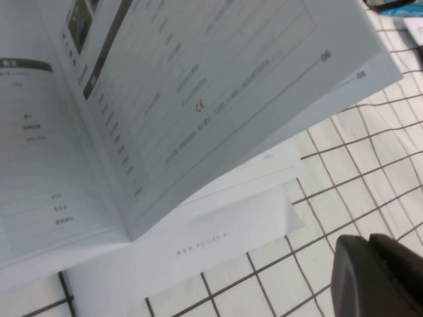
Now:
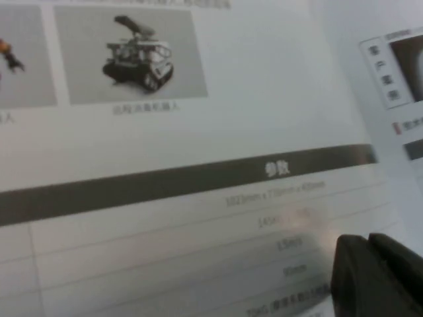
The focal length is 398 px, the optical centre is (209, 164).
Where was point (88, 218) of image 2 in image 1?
out of view
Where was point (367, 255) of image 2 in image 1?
on the gripper
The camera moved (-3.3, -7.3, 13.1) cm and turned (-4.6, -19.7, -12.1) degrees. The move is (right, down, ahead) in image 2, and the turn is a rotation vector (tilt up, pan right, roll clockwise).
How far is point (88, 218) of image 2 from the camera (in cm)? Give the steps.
In image 1: out of view, so can't triangulate
Depth by eye ≈ 11.0 cm
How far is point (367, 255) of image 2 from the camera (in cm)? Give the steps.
In image 1: it moves with the camera, so can't triangulate
Depth by eye ≈ 9.6 cm
